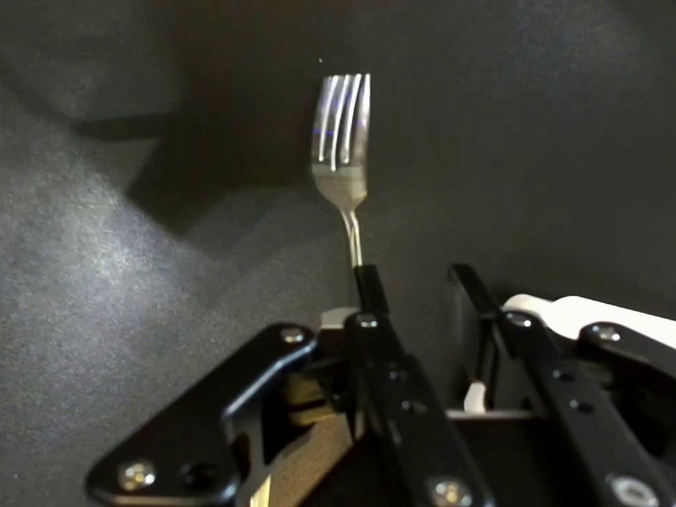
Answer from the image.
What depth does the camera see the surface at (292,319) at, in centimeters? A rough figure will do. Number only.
26
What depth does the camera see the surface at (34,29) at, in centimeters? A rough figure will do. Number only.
19
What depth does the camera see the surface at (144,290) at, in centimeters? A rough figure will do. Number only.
23
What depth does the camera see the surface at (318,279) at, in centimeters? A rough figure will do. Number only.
25
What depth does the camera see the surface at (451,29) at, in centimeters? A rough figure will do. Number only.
24
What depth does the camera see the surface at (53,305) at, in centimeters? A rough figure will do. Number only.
22
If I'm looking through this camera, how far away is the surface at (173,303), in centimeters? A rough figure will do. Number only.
23
